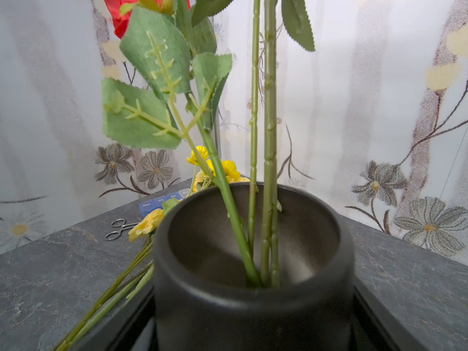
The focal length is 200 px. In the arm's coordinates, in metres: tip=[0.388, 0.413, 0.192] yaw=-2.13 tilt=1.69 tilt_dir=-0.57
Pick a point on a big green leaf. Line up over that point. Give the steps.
Big green leaf: at (133, 132)
Where the gripper would land: below the picture
Error right in the picture ≈ -0.052 m
Error up in the picture ≈ 0.017 m
Picture right, in the arm's axes = (cos(yaw), sin(yaw)) = (cos(-2.13), sin(-2.13)) = (-0.531, -0.848)
Picture up, in the arm's axes = (-sin(yaw), cos(yaw)) = (0.848, -0.531)
Move = error right × picture right + error up × picture up = -0.052 × (-0.531, -0.848) + 0.017 × (0.848, -0.531) = (0.042, 0.035) m
Target = tip + move = (0.388, 0.413) + (0.042, 0.035) = (0.430, 0.448) m
Distance to move = √(0.042² + 0.035²) = 0.055 m
Already lined up (within 0.02 m)? 0.055 ≥ 0.02, so no
